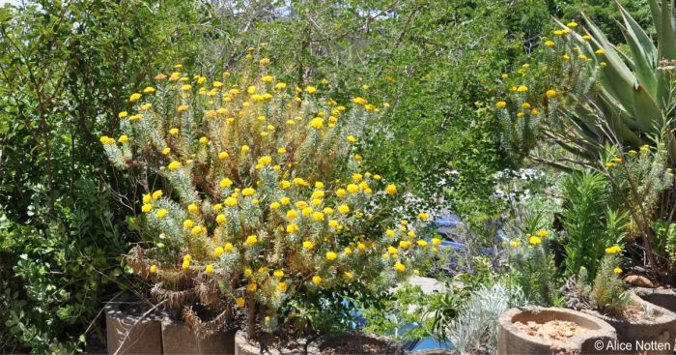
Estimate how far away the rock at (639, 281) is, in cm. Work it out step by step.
Opposite edges: (624, 279), (654, 284)
Actual size ≈ 16.3 cm
Size in pixels = √((654 - 624)² + (284 - 279)²) = 30 px
Focal length ≈ 650 px
Depth = focal length · actual size / size in pixels = 650 · 16.3 / 30 = 353.2 cm
